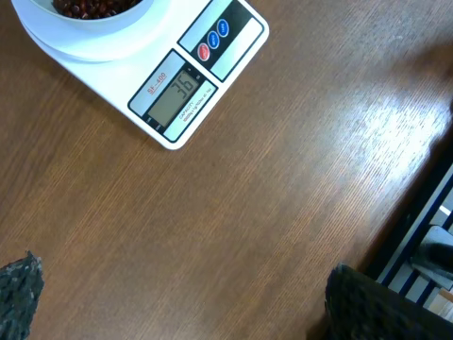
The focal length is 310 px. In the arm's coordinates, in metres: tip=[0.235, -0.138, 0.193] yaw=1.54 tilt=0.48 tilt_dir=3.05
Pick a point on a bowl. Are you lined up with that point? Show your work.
Bowl: pixel (111, 24)
Going straight down, the gripper lands at: (180, 210)
Gap right in the picture ≈ -0.054 m
Gap up in the picture ≈ 0.145 m
Picture right, in the arm's axes = (cos(yaw), sin(yaw)) = (cos(1.54), sin(1.54)) = (0.031, 1.000)
Picture up, in the arm's axes = (-sin(yaw), cos(yaw)) = (-1.000, 0.031)
Move = gap right · picture right + gap up · picture up = -0.054 · (0.031, 1.000) + 0.145 · (-1.000, 0.031) = (-0.147, -0.050) m
Target = tip + move = (0.235, -0.138) + (-0.147, -0.050) = (0.088, -0.188) m
Distance to move = √((-0.147)² + (-0.050)²) = 0.155 m
Lined up (within 0.02 m)? 0.155 ≥ 0.02, so no
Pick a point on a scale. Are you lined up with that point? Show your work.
Scale: pixel (162, 66)
Going straight down, the gripper lands at: (180, 210)
Gap right in the picture ≈ -0.018 m
Gap up in the picture ≈ 0.132 m
Picture right, in the arm's axes = (cos(yaw), sin(yaw)) = (cos(1.54), sin(1.54)) = (0.031, 1.000)
Picture up, in the arm's axes = (-sin(yaw), cos(yaw)) = (-1.000, 0.031)
Move = gap right · picture right + gap up · picture up = -0.018 · (0.031, 1.000) + 0.132 · (-1.000, 0.031) = (-0.133, -0.014) m
Target = tip + move = (0.235, -0.138) + (-0.133, -0.014) = (0.102, -0.152) m
Distance to move = √((-0.133)² + (-0.014)²) = 0.134 m
Lined up (within 0.02 m)? 0.134 ≥ 0.02, so no
